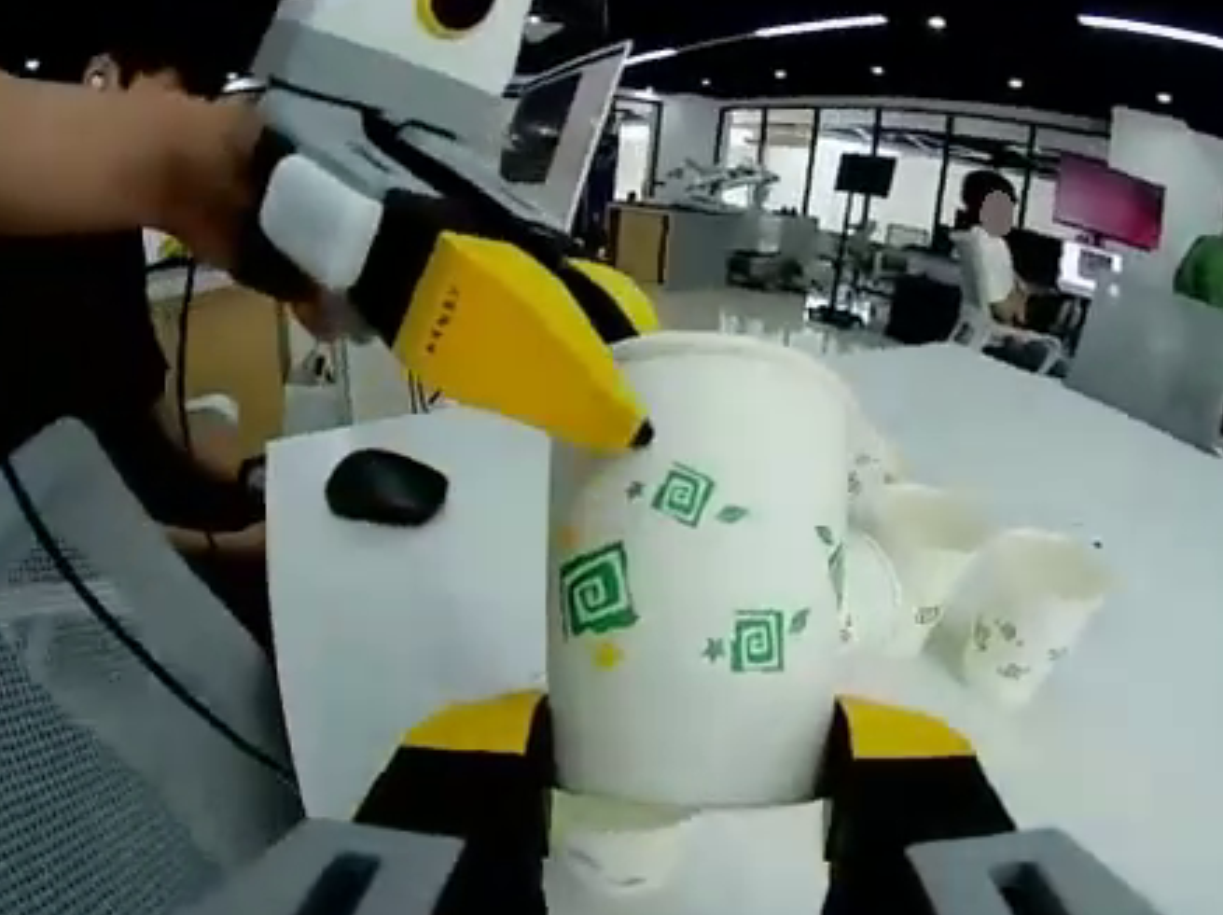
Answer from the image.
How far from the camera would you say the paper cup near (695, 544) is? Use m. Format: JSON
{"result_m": 0.096}
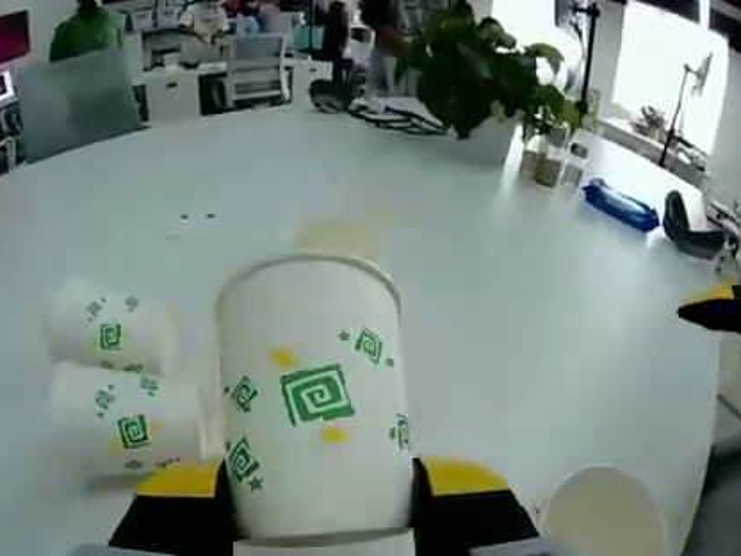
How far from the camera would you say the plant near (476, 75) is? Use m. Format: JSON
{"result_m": 0.537}
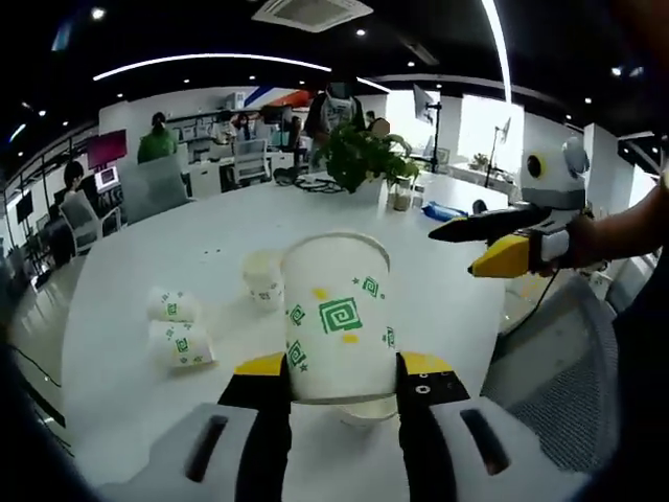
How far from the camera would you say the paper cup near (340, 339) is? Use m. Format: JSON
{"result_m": 0.085}
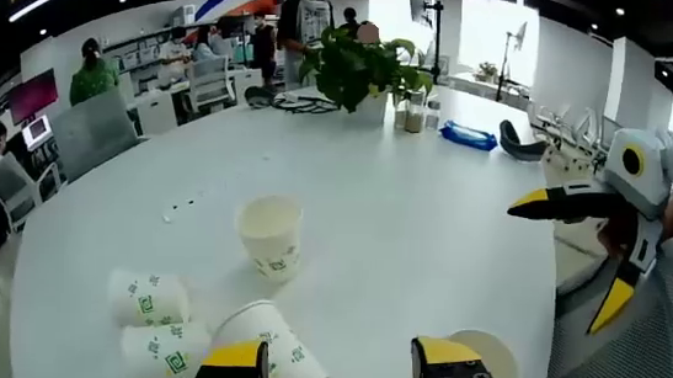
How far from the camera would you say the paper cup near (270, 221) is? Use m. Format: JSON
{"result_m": 0.272}
